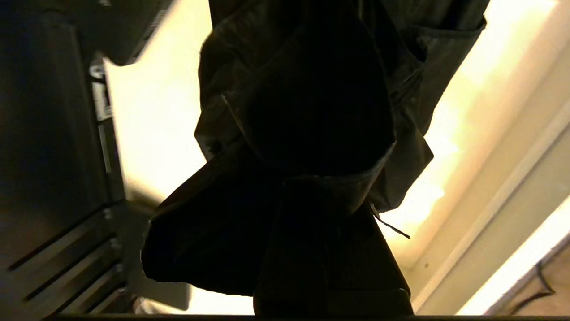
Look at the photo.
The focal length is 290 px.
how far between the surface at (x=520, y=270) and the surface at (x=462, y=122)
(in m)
0.140
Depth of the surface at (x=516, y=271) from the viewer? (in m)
0.236
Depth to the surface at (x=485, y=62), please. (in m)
0.261
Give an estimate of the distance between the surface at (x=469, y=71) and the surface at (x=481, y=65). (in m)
0.010
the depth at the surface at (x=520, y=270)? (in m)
0.234
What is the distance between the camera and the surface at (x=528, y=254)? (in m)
0.228
